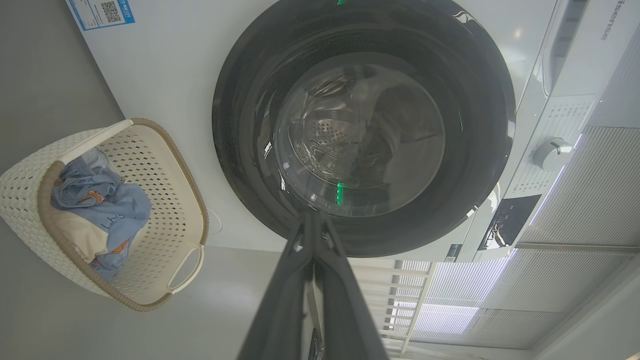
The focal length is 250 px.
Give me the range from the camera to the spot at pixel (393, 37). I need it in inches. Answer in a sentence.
The spot at pixel (393, 37) is at a depth of 11.8 inches.

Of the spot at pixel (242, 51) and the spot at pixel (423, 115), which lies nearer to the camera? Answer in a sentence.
Looking at the spot at pixel (242, 51) and the spot at pixel (423, 115), what sits nearer the lens is the spot at pixel (242, 51).

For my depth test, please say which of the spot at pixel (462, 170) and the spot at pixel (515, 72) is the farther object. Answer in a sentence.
Measured from the camera, the farther of the spot at pixel (462, 170) and the spot at pixel (515, 72) is the spot at pixel (462, 170).

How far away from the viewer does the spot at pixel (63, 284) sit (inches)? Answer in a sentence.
The spot at pixel (63, 284) has a depth from the camera of 14.0 inches.

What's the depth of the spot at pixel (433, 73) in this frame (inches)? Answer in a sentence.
The camera sees the spot at pixel (433, 73) at a depth of 12.8 inches.

